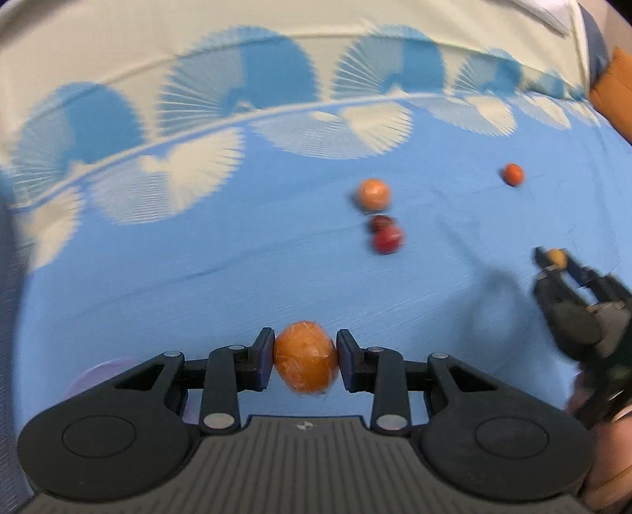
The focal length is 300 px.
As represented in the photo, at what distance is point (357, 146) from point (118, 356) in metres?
0.424

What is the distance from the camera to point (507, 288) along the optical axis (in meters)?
0.276

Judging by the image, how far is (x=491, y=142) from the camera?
0.422 meters

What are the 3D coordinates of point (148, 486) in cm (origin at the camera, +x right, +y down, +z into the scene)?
(-2.9, 4.0, 3.6)

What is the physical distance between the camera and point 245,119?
44.0 centimetres

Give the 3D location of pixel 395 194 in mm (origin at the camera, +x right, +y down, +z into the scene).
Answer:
(113, -89, 359)

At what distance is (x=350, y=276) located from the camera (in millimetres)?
301

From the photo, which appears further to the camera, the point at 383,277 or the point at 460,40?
the point at 460,40

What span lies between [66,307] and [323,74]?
53.7cm

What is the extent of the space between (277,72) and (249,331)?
398 mm

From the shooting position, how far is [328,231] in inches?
13.09

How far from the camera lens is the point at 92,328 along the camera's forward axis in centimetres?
27.8

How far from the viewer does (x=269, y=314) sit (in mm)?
283

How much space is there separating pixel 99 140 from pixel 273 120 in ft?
0.971

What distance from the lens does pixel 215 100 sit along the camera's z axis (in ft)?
1.314

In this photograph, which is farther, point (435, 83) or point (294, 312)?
point (435, 83)

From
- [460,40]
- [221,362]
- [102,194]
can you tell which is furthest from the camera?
[460,40]

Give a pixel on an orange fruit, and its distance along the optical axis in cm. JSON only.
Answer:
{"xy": [305, 356], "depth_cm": 12.7}
